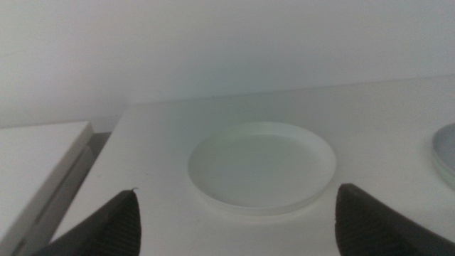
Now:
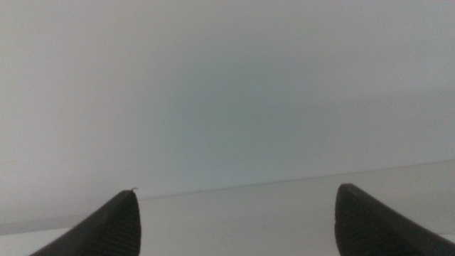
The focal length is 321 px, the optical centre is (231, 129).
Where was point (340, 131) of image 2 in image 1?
[368, 30]
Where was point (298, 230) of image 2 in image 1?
[316, 123]
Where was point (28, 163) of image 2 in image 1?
[32, 54]
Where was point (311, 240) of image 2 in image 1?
[330, 130]
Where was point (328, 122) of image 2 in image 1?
[355, 18]
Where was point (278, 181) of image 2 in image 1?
[296, 90]
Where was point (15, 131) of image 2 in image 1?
[19, 14]
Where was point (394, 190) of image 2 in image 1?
[427, 94]
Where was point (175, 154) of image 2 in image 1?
[186, 51]
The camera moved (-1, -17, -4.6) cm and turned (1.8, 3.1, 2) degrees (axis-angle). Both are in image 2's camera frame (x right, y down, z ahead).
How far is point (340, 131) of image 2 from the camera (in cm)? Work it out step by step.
In image 1: (368, 30)
Lens distortion: small
With the camera's turn undone = (368, 30) rotated by (-1.8, -3.1, -2) degrees = (344, 39)
Parallax in y = 39 - 131 = -92 px
Pixels from centre = 39 - 129 = -90 px
Depth = (focal length * move down - pixels from centre * move ahead) / parallax = (321 * (-17) - (-90) * (-4.6)) / (-92) = (-5457 - 414) / (-92) = -5871 / (-92) = 63.8 cm
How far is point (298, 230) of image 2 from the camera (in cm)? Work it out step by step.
In image 1: (316, 123)
Lens distortion: small
With the camera's turn undone = (316, 123) rotated by (-1.8, -3.1, -2) degrees = (298, 130)
Parallax in y = 130 - 230 = -100 px
Pixels from centre = 130 - 129 = 1 px
Depth = (focal length * move down - pixels from centre * move ahead) / parallax = (321 * (-17) - 1 * (-4.6)) / (-100) = (-5457 - (-4.6)) / (-100) = -5452.4 / (-100) = 54.5 cm
